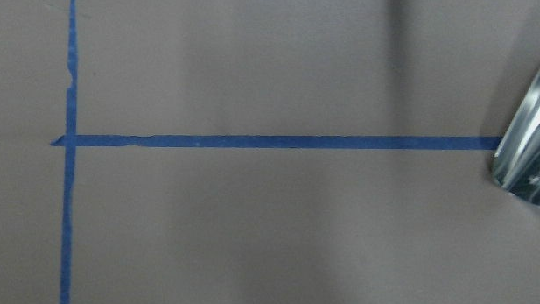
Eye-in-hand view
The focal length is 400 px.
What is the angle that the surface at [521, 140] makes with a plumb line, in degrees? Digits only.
77
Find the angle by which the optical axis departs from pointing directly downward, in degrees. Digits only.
7
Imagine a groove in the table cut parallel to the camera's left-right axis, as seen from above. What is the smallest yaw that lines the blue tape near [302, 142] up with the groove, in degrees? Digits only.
0
